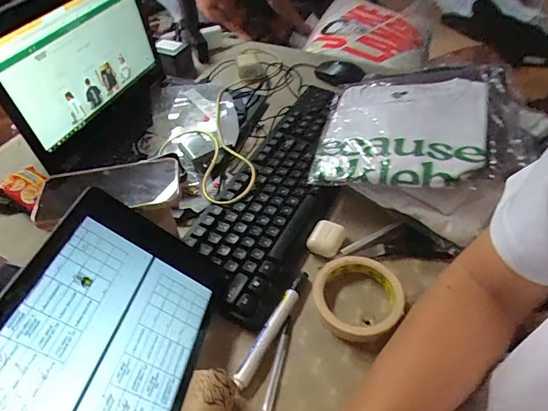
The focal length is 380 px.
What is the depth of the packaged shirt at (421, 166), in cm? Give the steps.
Opposite edges: (313, 159), (535, 158)
Actual span parallel to the image plane ≈ 30.8 cm
Apparent span = sqrt((535 - 313)^2 + (159 - 158)^2) = 222 px
Depth = focal length * actual span / apparent span = 380 * 30.8 / 222 = 52.7 cm
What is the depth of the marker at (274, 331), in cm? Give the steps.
Opposite edges: (305, 272), (237, 387)
Actual span parallel to the image plane ≈ 14.1 cm
Apparent span = sqrt((305 - 237)^2 + (387 - 272)^2) = 134 px
Depth = focal length * actual span / apparent span = 380 * 14.1 / 134 = 40.0 cm
